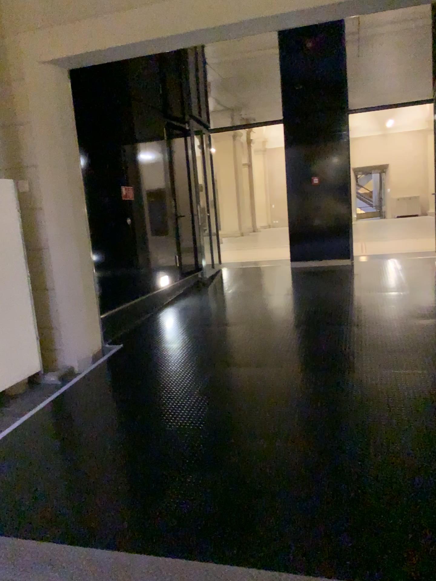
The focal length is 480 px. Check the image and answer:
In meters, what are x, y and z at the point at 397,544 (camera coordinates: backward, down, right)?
(-2.02, 1.09, 0.75)

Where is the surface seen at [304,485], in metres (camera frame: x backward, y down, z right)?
(-2.50, 1.05, 0.45)

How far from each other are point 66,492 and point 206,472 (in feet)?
2.54

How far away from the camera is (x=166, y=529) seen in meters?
2.27

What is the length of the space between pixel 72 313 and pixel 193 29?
286cm

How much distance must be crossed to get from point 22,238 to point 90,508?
2.80m

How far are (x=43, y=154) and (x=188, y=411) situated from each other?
9.15 feet

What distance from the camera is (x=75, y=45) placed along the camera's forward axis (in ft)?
14.2

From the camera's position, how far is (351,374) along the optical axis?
367cm

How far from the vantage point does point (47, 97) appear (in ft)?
14.8

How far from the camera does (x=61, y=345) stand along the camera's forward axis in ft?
15.7

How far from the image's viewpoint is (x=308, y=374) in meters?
3.76

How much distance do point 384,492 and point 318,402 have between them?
3.38ft

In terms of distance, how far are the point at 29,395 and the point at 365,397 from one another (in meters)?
2.72

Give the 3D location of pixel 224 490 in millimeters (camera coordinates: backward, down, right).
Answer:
(-2490, 1063, 40)

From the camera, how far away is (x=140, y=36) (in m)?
4.14

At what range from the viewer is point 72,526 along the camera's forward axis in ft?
7.82

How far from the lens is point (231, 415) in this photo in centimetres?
331
